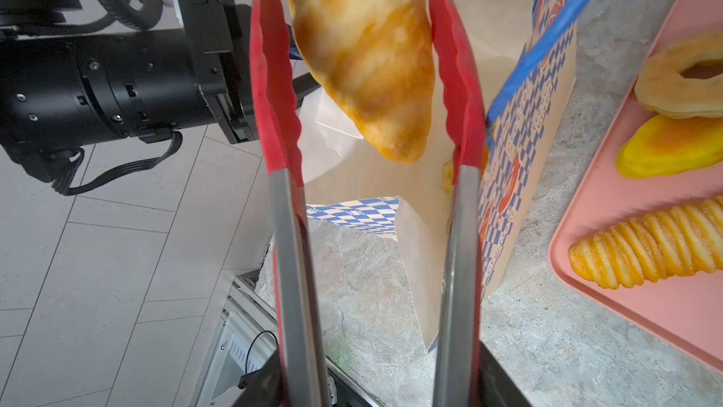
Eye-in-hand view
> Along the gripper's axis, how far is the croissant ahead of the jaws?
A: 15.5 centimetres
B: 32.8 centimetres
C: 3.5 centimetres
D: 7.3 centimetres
D
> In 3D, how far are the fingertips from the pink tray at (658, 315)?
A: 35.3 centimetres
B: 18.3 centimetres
A
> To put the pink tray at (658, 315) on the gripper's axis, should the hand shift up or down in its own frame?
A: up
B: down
B
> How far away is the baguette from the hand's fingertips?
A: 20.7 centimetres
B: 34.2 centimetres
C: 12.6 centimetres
B
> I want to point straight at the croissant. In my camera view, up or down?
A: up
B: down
A
